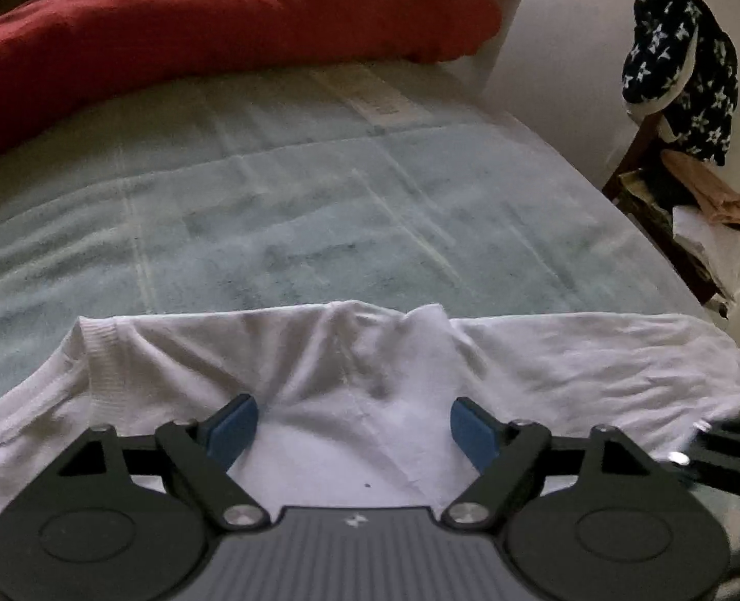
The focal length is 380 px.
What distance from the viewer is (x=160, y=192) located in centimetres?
20.0

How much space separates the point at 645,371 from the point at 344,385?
0.200 metres

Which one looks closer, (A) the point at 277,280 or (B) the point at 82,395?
(B) the point at 82,395

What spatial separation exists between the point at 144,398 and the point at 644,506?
0.157m

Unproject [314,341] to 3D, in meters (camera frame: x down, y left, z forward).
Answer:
(0.017, 0.023, 0.158)

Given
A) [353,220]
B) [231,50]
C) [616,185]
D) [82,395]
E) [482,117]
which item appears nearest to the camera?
[82,395]

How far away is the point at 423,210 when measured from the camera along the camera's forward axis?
0.244 metres

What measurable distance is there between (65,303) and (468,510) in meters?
0.188

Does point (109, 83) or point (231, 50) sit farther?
point (231, 50)

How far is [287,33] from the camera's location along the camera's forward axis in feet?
1.020

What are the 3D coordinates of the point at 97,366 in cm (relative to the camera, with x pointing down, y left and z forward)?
(2.5, 10.6, 12.1)

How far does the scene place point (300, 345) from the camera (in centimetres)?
15.6

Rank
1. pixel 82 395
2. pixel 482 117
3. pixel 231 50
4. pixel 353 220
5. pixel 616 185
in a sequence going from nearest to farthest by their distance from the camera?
pixel 82 395 < pixel 353 220 < pixel 231 50 < pixel 482 117 < pixel 616 185

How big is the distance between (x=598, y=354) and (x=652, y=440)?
6.5 cm

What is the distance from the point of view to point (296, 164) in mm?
243

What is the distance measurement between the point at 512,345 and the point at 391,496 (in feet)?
0.332

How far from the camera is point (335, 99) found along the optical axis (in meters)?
0.317

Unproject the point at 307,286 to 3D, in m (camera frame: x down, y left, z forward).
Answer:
(-0.007, 0.030, 0.185)

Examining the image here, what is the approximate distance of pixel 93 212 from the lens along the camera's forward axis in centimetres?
17.9

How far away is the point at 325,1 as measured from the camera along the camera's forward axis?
1.035 feet

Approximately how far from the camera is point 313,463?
13.1 centimetres

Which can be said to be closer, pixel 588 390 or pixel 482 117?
pixel 588 390
